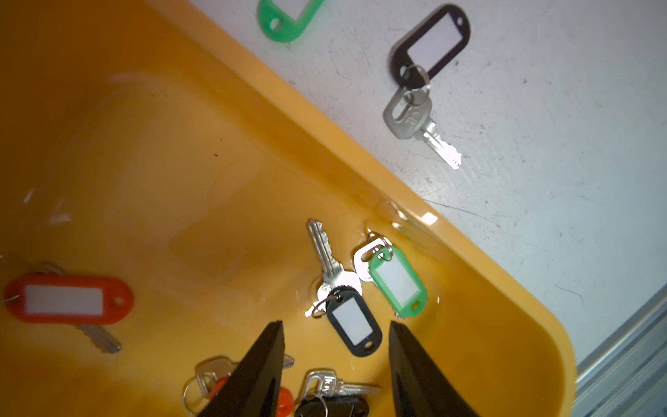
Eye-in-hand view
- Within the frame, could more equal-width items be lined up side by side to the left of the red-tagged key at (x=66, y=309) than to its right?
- No
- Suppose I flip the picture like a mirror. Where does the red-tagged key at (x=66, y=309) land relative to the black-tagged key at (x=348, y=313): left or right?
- Right
